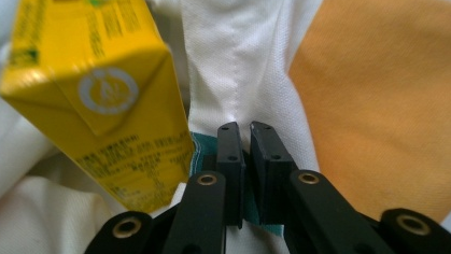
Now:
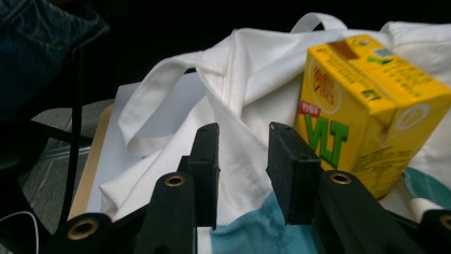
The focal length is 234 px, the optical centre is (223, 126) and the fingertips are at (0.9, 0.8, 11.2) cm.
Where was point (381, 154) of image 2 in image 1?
[126, 148]
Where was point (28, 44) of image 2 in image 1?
out of view
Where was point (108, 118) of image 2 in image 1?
out of view
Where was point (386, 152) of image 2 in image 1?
[133, 144]
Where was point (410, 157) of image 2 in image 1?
[181, 146]
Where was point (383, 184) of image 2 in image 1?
[171, 181]
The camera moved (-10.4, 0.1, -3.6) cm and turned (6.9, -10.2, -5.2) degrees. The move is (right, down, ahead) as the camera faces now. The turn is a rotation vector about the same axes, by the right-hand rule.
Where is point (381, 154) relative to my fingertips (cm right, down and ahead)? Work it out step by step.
In image 1: (126, 148)
Lens distortion: small
Corrected for the turn = (126, 148) rotated by (-6.9, 10.2, 5.2) degrees = (168, 168)
Disparity in x = 168 - 381 = -213 px
Pixels from centre = 168 - 223 = -55 px
Depth = (focal length · move right - pixels from centre · move ahead) / disparity = (234 · (-10.4) - (-55) · (-3.6)) / (-213) = (-2433.6 - 198) / (-213) = -2631.6 / (-213) = 12.4 cm
Right of the camera = (x - centre x) · depth / focal length = (381 - 223) · 12.4 / 234 = 8.4 cm
Down from the camera = (y - centre y) · depth / focal length = (154 - 126) · 12.4 / 234 = 1.5 cm
Offset = (right, down, depth) - fingertips = (8.4, 1.5, 12.4) - (0.9, 0.8, 11.2) = (7.5, 0.7, 1.2) cm
Between the fingers? no
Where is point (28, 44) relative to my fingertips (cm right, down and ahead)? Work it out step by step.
In image 1: out of view, so can't triangulate
Estimated depth ≈ 21.3 cm
Right of the camera ≈ -18.0 cm
Down from the camera ≈ -7.5 cm
Offset = (right, down, depth) - fingertips = (-18.0, -7.5, 21.3) - (0.9, 0.8, 11.2) = (-18.9, -8.3, 10.1) cm
Between the fingers? no
